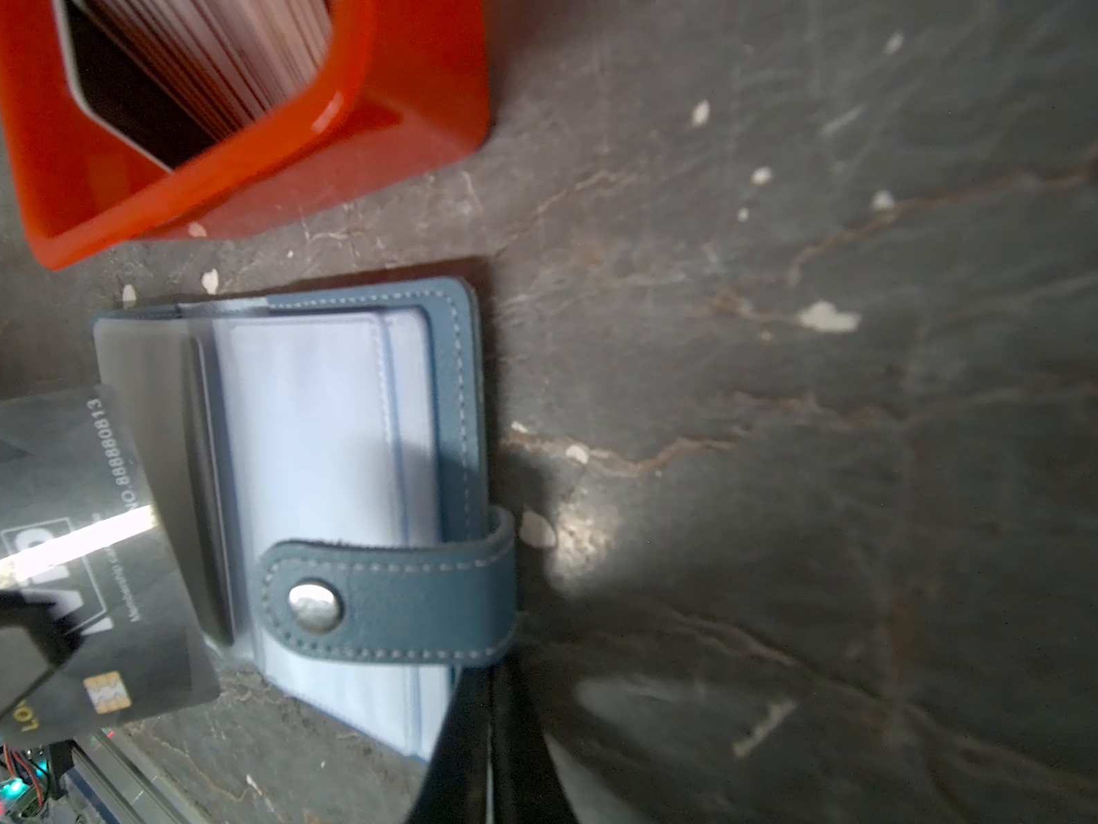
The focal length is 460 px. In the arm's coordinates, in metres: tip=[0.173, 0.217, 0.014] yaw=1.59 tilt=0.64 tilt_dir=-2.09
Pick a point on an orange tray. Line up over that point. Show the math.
Orange tray: at (100, 187)
Going straight down, the gripper lands at: (497, 661)
Gap right in the picture ≈ -0.078 m
Gap up in the picture ≈ 0.093 m
Picture right, in the arm's axes = (cos(yaw), sin(yaw)) = (cos(1.59), sin(1.59)) = (-0.019, 1.000)
Picture up, in the arm's axes = (-sin(yaw), cos(yaw)) = (-1.000, -0.019)
Move = gap right · picture right + gap up · picture up = -0.078 · (-0.019, 1.000) + 0.093 · (-1.000, -0.019) = (-0.092, -0.080) m
Goal = tip + move = (0.173, 0.217) + (-0.092, -0.080) = (0.081, 0.137) m
Distance to move = √((-0.092)² + (-0.080)²) = 0.122 m
Lined up to begin with (within 0.02 m)? 0.122 ≥ 0.02, so no
